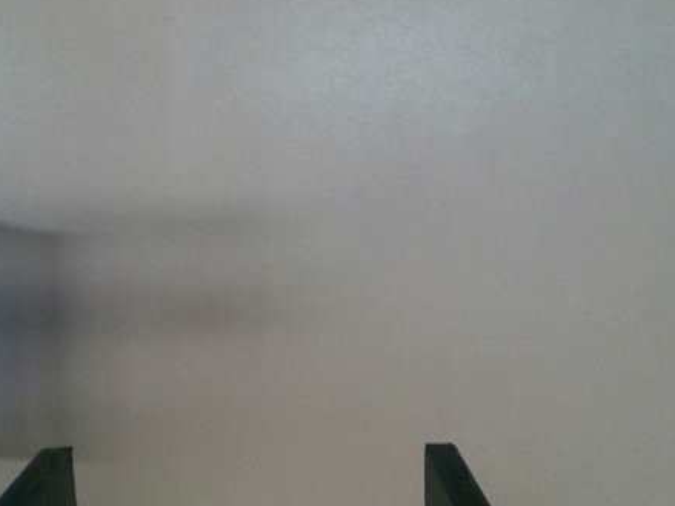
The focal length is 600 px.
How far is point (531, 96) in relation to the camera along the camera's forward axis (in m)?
0.614

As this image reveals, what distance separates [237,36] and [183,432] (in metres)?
0.432

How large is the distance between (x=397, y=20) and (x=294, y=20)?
4.01 inches

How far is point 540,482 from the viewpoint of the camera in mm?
709

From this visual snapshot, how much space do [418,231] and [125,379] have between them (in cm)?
35.8

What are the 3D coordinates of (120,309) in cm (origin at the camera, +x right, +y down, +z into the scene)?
(-23.4, 6.1, 62.6)

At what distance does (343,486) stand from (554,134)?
0.450 m

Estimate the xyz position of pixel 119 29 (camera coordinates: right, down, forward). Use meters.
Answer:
(-0.216, -0.221, 0.566)

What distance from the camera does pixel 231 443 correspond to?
2.194 feet

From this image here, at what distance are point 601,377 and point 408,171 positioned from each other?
1.049ft

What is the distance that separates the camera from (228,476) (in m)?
0.677

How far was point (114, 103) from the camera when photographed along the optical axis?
22.86 inches

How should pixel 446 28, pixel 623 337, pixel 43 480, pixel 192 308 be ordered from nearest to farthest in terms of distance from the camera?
pixel 43 480, pixel 446 28, pixel 192 308, pixel 623 337

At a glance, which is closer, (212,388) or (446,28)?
(446,28)

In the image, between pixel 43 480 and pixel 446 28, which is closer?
pixel 43 480

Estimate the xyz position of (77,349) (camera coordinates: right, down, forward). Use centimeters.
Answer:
(-28.4, 10.6, 63.1)

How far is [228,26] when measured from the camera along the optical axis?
0.575 m

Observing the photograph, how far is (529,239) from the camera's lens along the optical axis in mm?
645

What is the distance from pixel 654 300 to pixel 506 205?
19.8cm

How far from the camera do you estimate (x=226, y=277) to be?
0.628m

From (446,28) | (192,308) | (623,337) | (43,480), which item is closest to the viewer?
(43,480)

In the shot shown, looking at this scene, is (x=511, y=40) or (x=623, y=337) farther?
(x=623, y=337)

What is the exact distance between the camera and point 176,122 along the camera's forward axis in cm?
59.0
